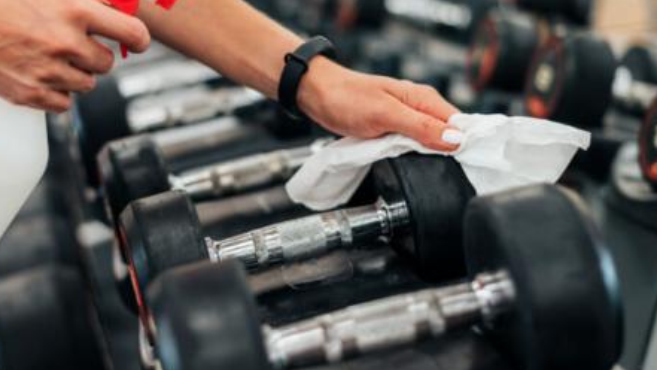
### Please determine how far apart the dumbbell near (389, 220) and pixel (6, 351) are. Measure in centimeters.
Roughly 32.8 centimeters in a straight line.

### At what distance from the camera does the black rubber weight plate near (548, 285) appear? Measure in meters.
0.828 meters, roughly.

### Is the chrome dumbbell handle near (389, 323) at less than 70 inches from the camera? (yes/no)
Yes.

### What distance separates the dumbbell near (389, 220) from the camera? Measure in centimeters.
The dumbbell near (389, 220) sits about 97.1 centimeters away.

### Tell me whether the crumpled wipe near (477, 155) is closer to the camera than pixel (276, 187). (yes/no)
Yes.

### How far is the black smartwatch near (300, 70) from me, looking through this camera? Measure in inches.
The depth is 42.5 inches.

